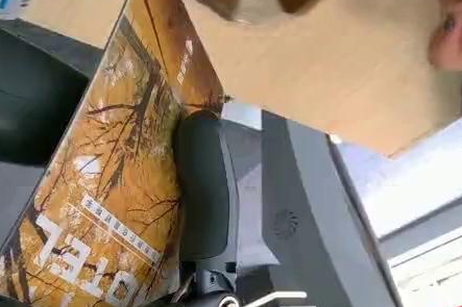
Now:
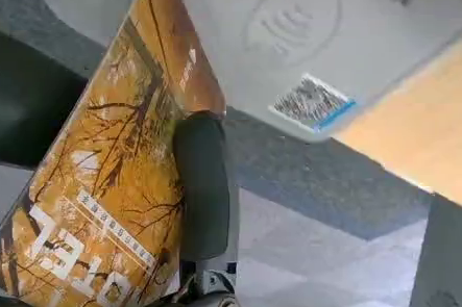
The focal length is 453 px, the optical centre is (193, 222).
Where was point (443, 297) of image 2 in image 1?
[285, 214]
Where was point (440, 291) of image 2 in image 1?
[282, 211]
